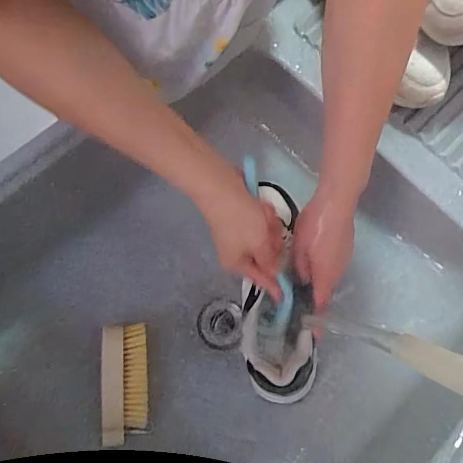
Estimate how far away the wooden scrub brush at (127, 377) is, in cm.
49.9
